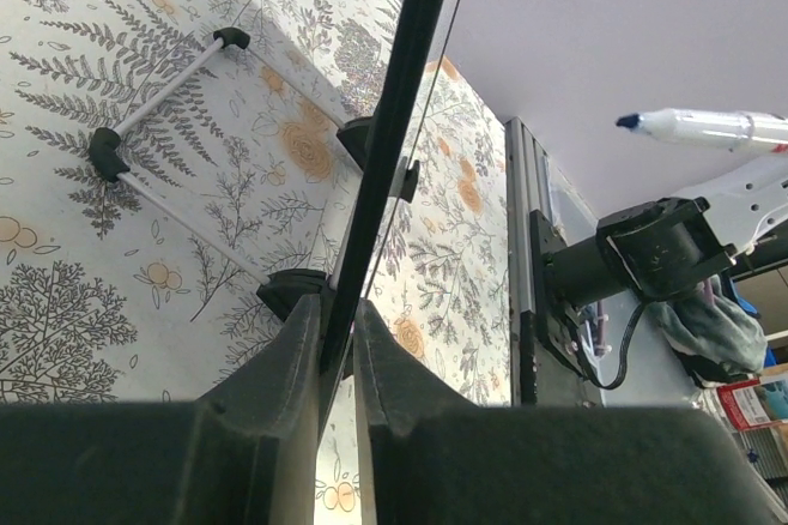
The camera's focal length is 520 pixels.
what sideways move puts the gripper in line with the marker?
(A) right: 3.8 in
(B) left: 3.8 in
A
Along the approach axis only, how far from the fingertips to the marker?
0.7 in
